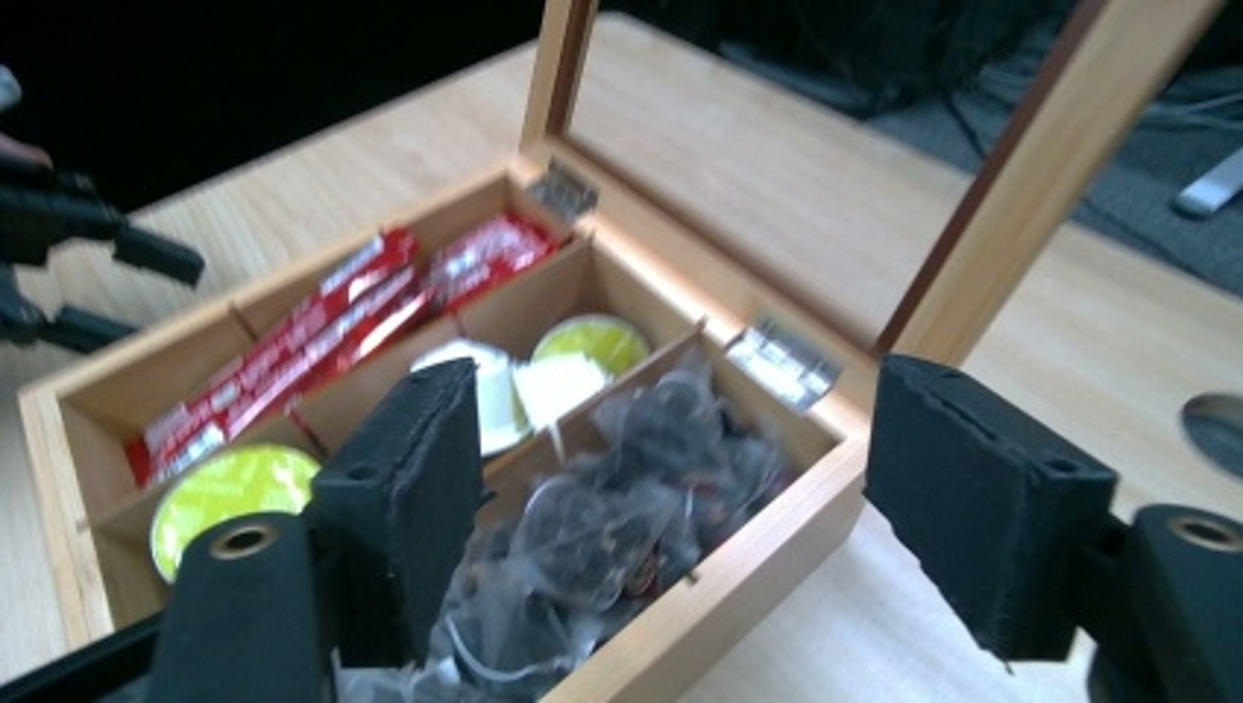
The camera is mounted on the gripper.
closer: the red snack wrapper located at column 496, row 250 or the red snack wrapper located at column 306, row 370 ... The red snack wrapper located at column 306, row 370.
